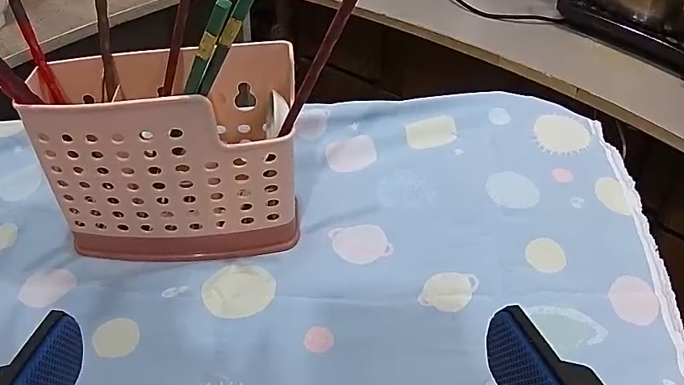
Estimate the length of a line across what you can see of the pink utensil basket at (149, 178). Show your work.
Physical size ≈ 15.7 cm
Opposite edges: (151, 51), (168, 260)
Size in pixels = √((168 - 151)² + (260 - 51)²) = 210 px
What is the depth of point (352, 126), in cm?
48.3
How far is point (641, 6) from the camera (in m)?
0.594
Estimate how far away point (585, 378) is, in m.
0.072
